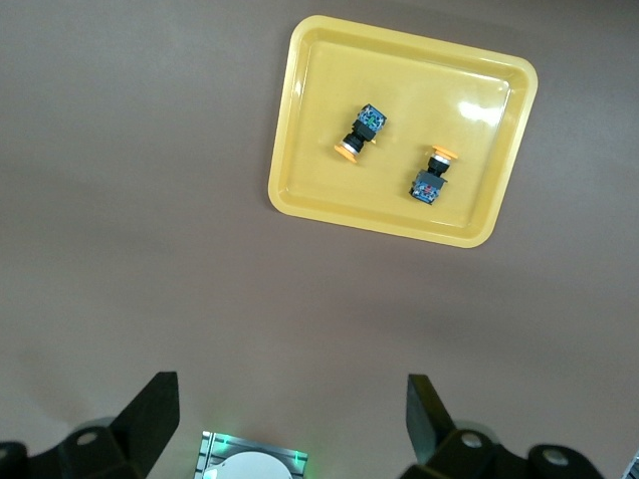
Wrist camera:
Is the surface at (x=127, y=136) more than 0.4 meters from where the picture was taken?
Yes.
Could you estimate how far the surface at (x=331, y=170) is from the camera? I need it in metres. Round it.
0.58 meters.
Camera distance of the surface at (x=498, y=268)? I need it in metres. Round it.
0.61 meters.
